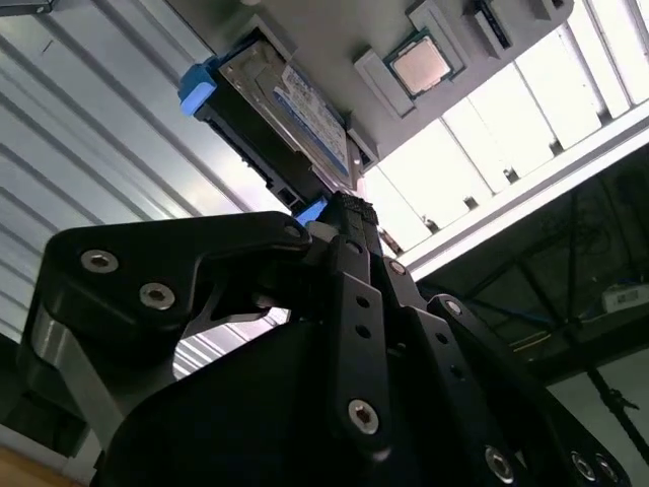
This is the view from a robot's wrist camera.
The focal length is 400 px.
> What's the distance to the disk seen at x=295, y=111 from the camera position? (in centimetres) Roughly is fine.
approx. 21 centimetres
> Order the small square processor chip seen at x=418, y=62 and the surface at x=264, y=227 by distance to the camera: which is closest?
the surface at x=264, y=227
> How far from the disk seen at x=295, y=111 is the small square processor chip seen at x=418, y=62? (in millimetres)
approx. 123 millimetres
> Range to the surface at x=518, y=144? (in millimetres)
approx. 331 millimetres
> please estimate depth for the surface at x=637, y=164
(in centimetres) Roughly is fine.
approx. 117 centimetres
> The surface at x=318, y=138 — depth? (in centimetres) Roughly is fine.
approx. 21 centimetres
